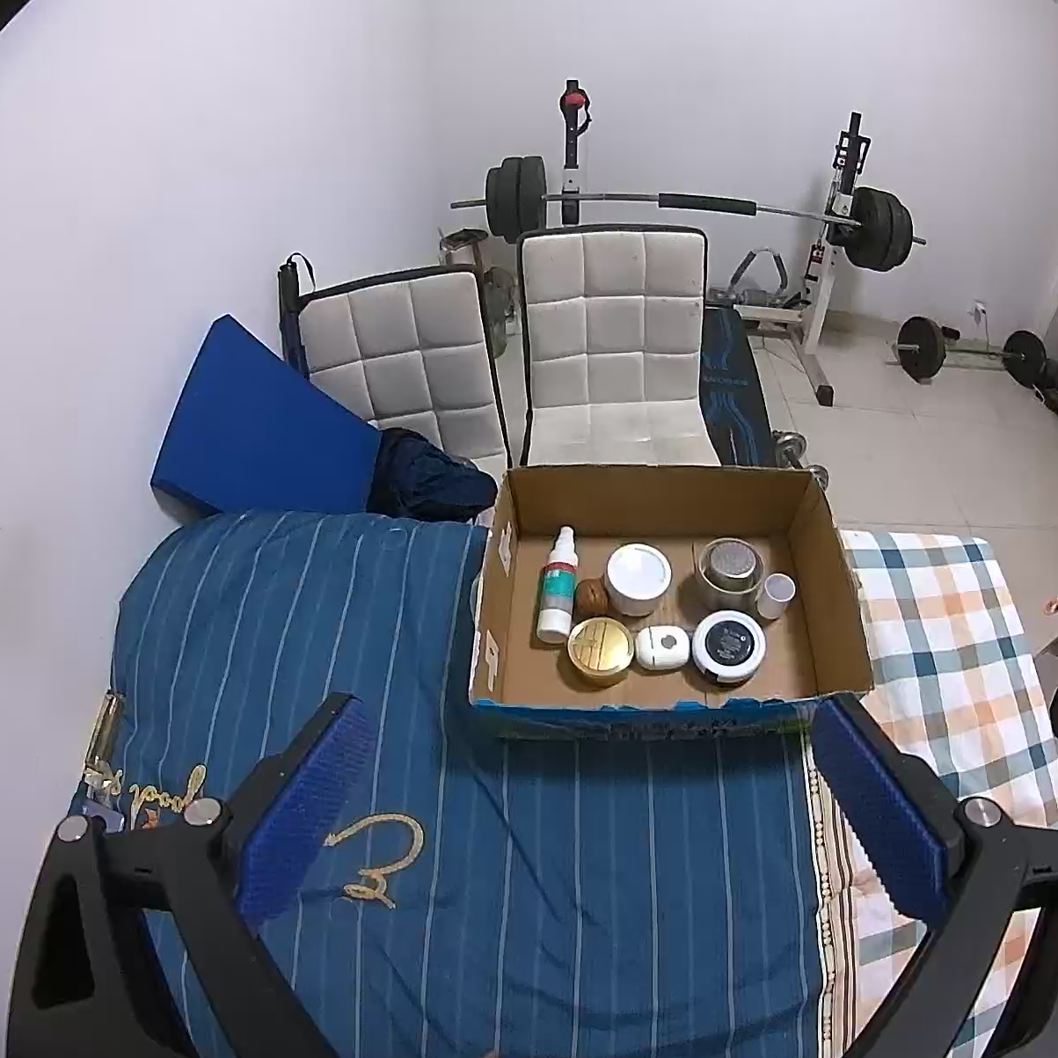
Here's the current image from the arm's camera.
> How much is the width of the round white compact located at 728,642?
0.070 m
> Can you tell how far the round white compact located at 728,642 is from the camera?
0.504 m
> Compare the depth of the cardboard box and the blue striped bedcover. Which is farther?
The cardboard box
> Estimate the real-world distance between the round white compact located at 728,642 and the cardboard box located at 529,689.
0.199 m
